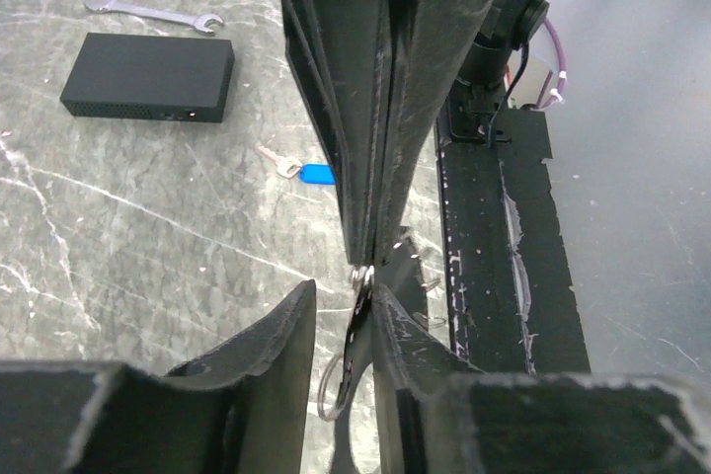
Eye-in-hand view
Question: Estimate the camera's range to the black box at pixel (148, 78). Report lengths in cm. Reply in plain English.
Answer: The z-distance from the camera to the black box at pixel (148, 78) is 44.6 cm.

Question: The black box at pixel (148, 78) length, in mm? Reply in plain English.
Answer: The actual length of the black box at pixel (148, 78) is close to 164 mm.

